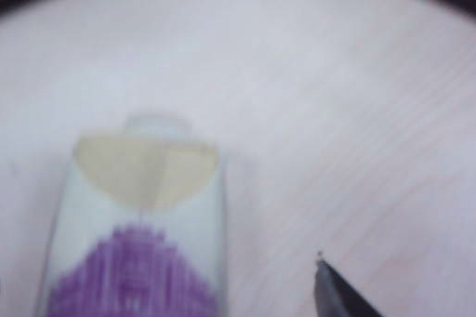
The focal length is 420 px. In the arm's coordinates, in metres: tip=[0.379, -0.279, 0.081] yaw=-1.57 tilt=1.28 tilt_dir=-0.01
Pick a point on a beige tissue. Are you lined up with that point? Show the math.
Beige tissue: pixel (144, 171)
Going straight down, the gripper lands at: (152, 302)
Error right in the image ≈ -0.006 m
Error up in the image ≈ 0.039 m
Image right, in the arm's axes = (cos(yaw), sin(yaw)) = (cos(-1.57), sin(-1.57)) = (0.001, -1.000)
Image up, in the arm's axes = (-sin(yaw), cos(yaw)) = (1.000, 0.001)
Move = error right × image right + error up × image up = -0.006 × (0.001, -1.000) + 0.039 × (1.000, 0.001) = (0.039, 0.006) m
Target = tip + move = (0.379, -0.279) + (0.039, 0.006) = (0.418, -0.273) m
Distance to move = √(0.039² + 0.006²) = 0.039 m
Lined up (within 0.02 m)? 0.039 ≥ 0.02, so no
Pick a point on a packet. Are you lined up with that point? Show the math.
Packet: pixel (137, 253)
Going straight down, the gripper lands at: (152, 302)
Error right in the image ≈ -0.005 m
Error up in the image ≈ 0.012 m
Image right, in the arm's axes = (cos(yaw), sin(yaw)) = (cos(-1.57), sin(-1.57)) = (0.001, -1.000)
Image up, in the arm's axes = (-sin(yaw), cos(yaw)) = (1.000, 0.001)
Move = error right × image right + error up × image up = -0.005 × (0.001, -1.000) + 0.012 × (1.000, 0.001) = (0.012, 0.005) m
Target = tip + move = (0.379, -0.279) + (0.012, 0.005) = (0.391, -0.274) m
Distance to move = √(0.012² + 0.005²) = 0.013 m
Lined up (within 0.02 m)? 0.013 < 0.02, so yes
